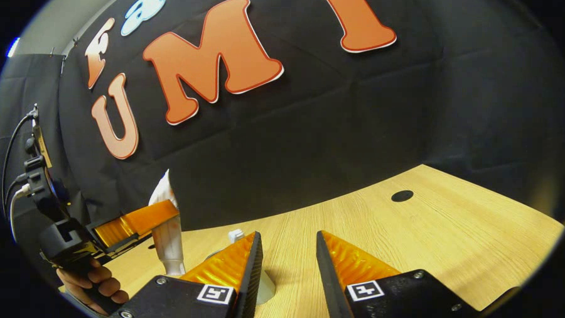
Question: In this picture, how far from the camera is the wooden desktop at x=432, y=230?
Answer: 0.247 m.

Question: Find the depth of point x=446, y=98.
Answer: 0.398 m.

Question: How far away from the viewer does point x=396, y=194 sit?
Answer: 0.420 m.

Question: If I'm looking through this camera, how far away is point x=339, y=227?
Answer: 0.406 m.

